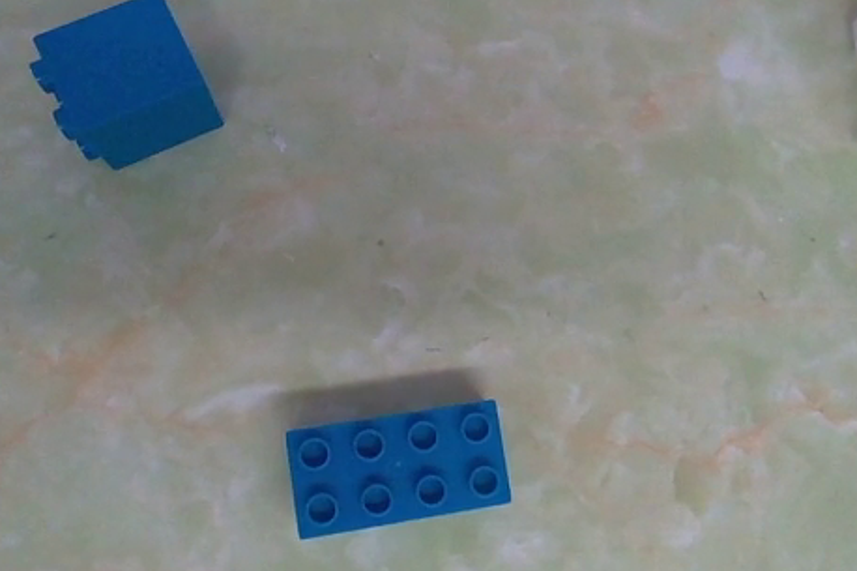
How far from the tips of my gripper is the blue brick in mm? about 126 millimeters
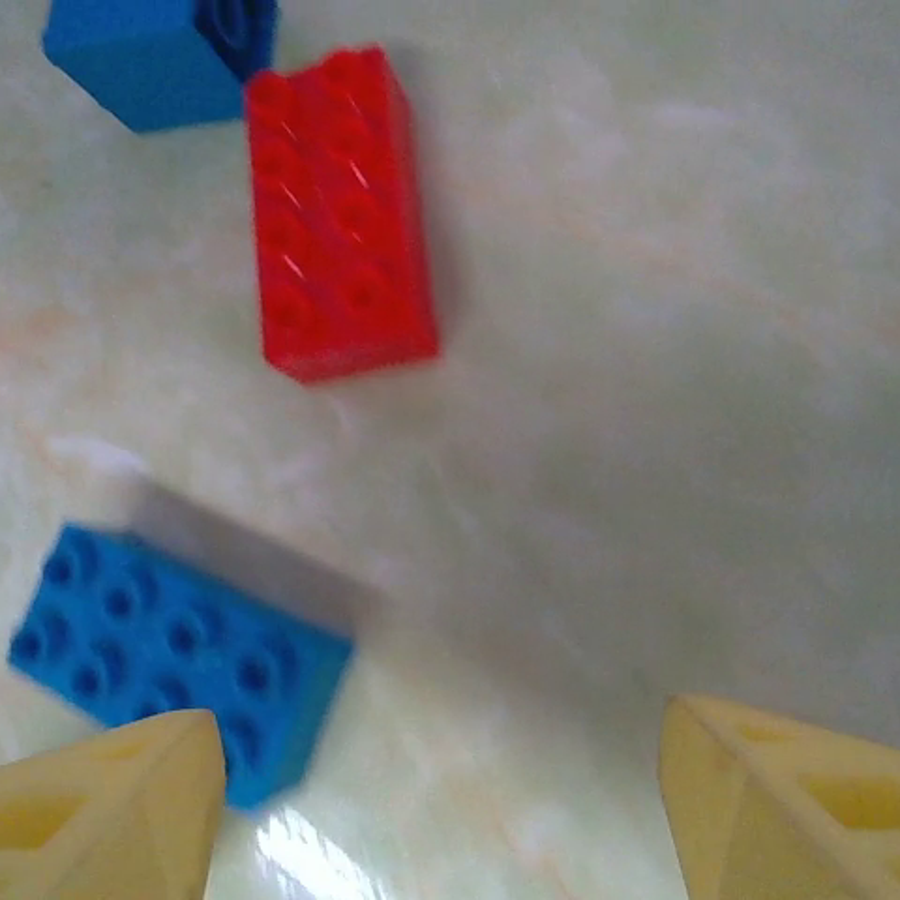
How far from the tips of my gripper is the blue brick in mm? about 63 millimeters
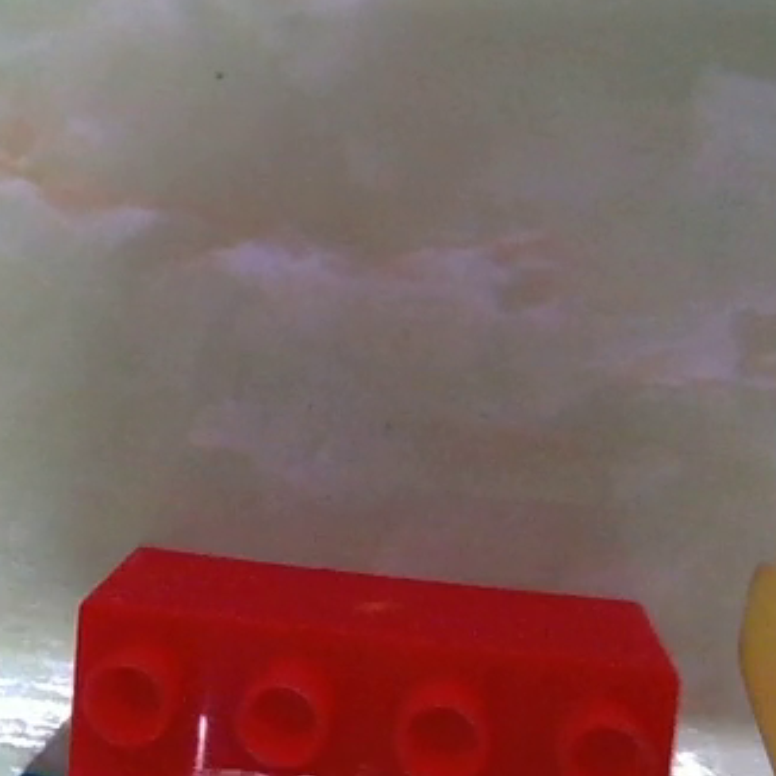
How far from the tips of my gripper is the shiny red brick at column 372, row 689 in mm? about 10 millimeters
